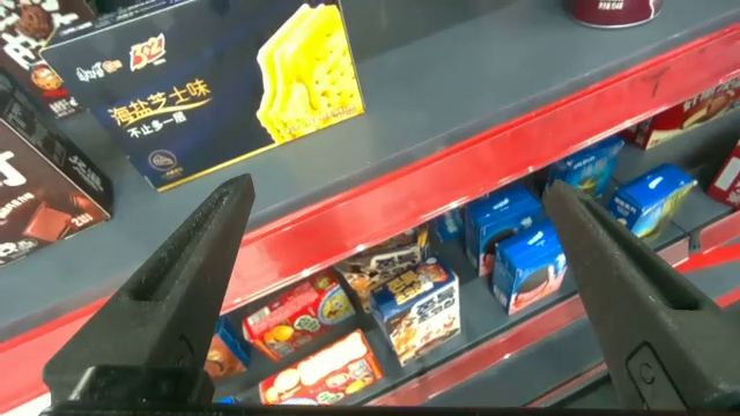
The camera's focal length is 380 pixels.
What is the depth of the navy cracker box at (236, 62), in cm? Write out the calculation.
Real size ≈ 15.9 cm
Edges: (96, 117), (342, 22)
Size in the image = √((342 − 96)² + (117 − 22)²) = 264 px
Depth = focal length × real size / size in the image = 380 × 15.9 / 264 = 22.9 cm
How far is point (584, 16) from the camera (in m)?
0.314
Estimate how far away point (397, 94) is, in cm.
29.7
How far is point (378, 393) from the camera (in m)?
0.544
